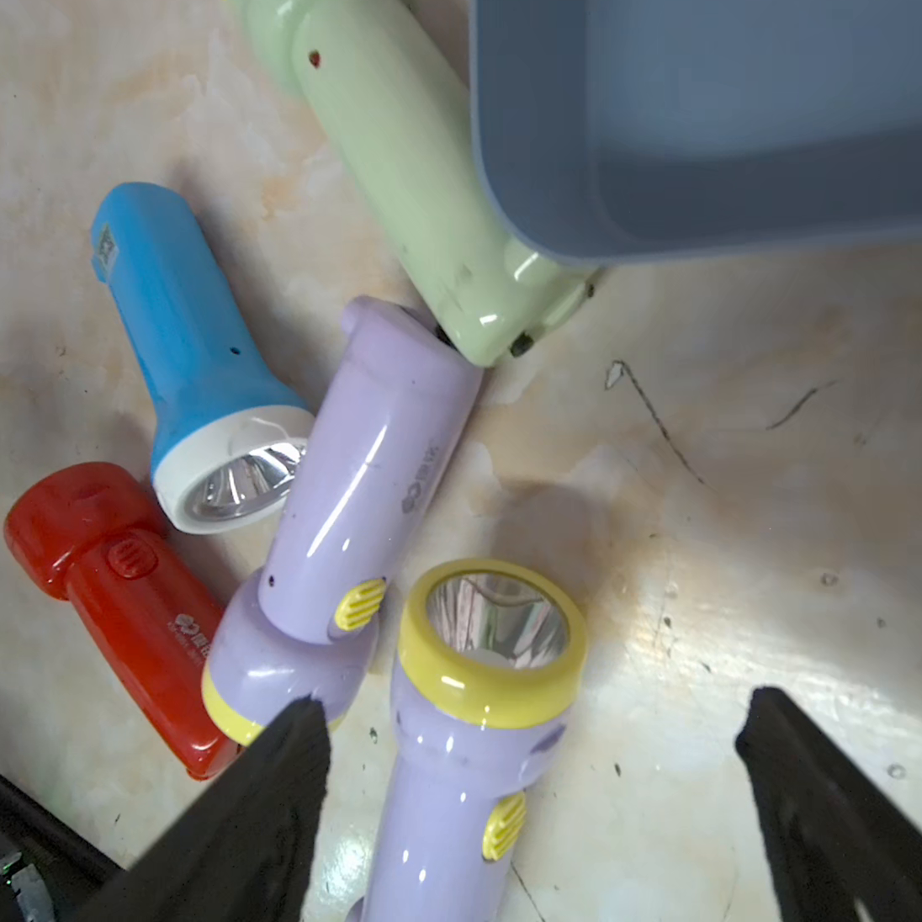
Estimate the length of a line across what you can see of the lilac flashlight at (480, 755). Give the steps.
True size ≈ 3.5 cm
Edge pixels: (396, 740), (547, 768)
Size in the image = √((547 - 396)² + (768 - 740)²) = 154 px
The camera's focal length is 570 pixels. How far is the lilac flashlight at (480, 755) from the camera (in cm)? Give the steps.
Depth = focal length × true size / size in the image = 570 × 3.5 / 154 = 13.0 cm
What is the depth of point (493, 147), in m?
0.11
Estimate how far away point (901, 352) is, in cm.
11.7
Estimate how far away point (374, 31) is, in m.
0.14
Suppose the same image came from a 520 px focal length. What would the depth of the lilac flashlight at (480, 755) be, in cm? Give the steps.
Depth = focal length × true size / size in the image = 520 × 3.5 / 154 = 11.8 cm
